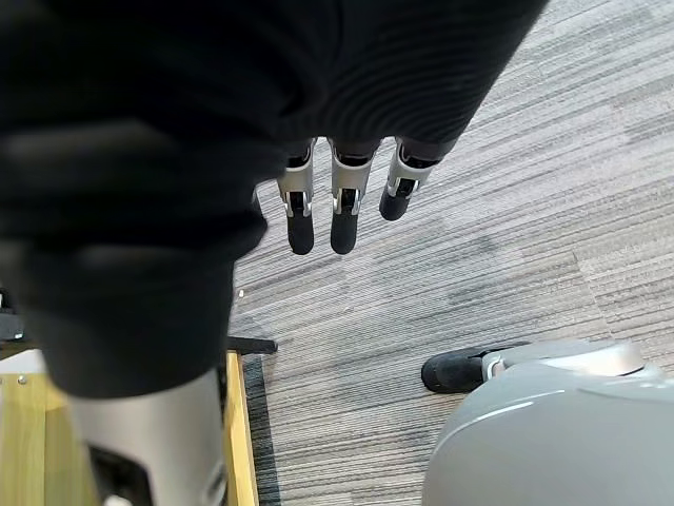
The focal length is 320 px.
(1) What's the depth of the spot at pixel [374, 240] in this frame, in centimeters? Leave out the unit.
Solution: 63.0
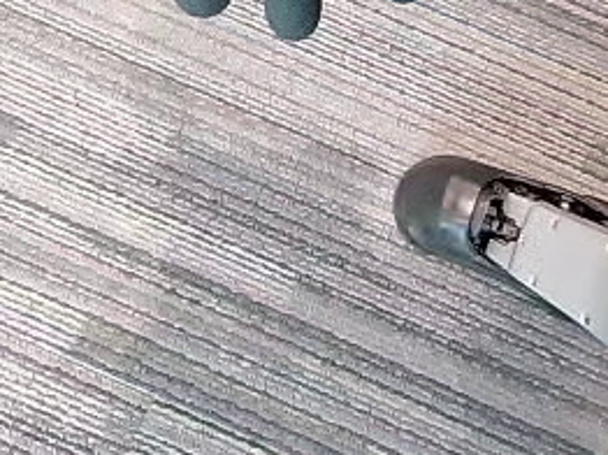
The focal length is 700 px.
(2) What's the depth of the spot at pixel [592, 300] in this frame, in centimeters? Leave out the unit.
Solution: 33.7
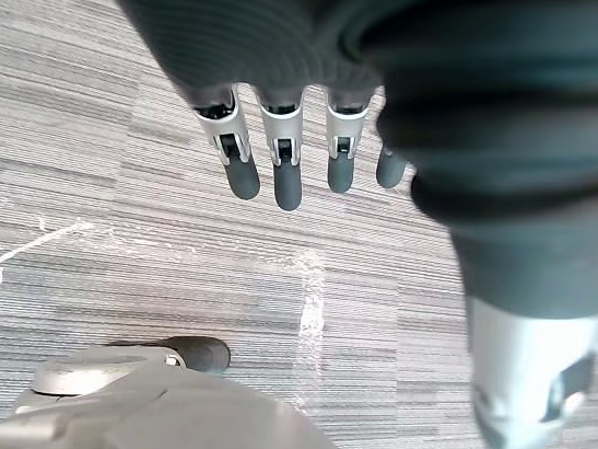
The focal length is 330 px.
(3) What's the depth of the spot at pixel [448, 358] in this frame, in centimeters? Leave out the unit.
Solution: 67.0
